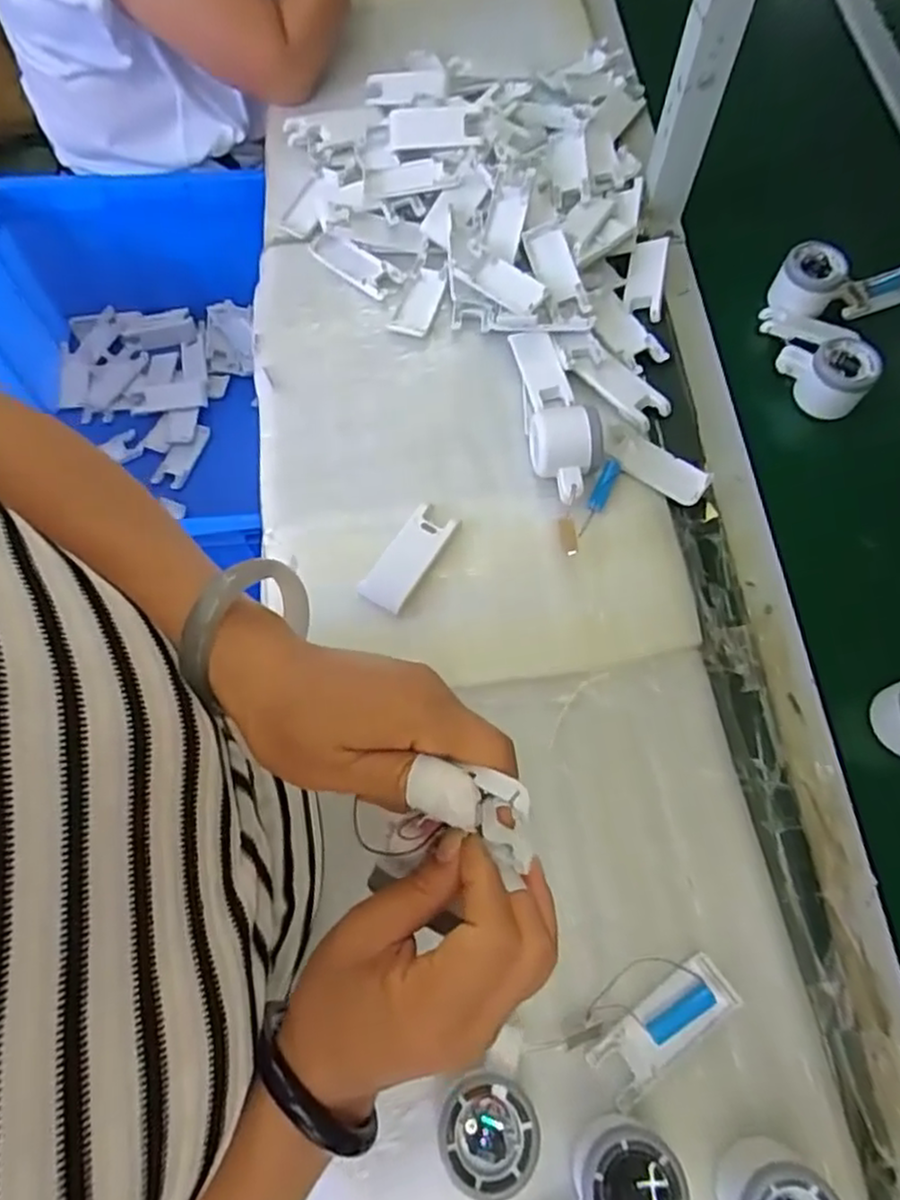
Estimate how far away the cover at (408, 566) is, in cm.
58.3
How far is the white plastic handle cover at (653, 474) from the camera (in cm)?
61.7
